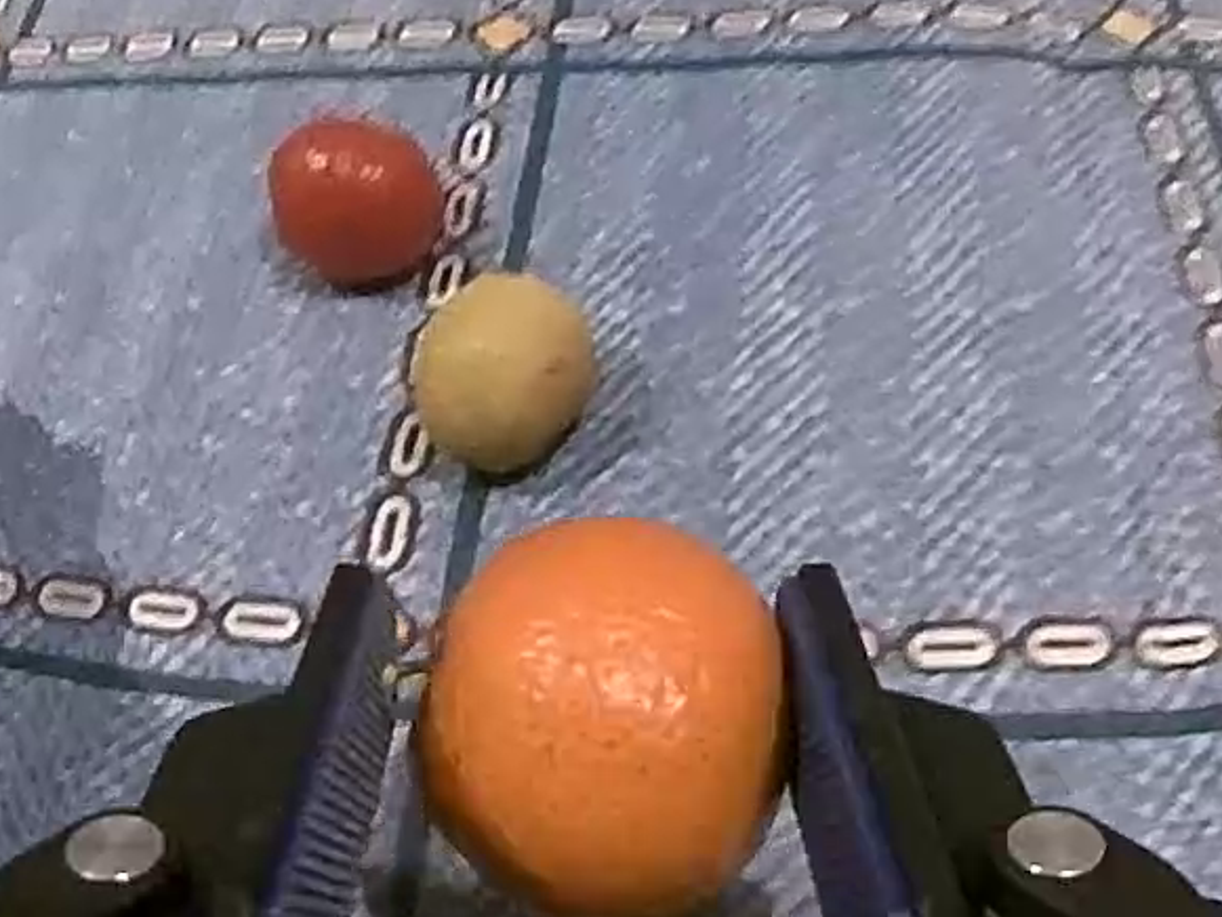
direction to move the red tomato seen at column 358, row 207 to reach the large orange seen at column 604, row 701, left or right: right
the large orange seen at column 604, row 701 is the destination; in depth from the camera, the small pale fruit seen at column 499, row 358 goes closer
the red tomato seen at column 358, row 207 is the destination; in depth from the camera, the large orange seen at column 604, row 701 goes farther
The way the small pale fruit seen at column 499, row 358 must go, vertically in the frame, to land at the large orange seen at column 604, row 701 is down.
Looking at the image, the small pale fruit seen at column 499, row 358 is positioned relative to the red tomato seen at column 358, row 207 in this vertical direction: down.
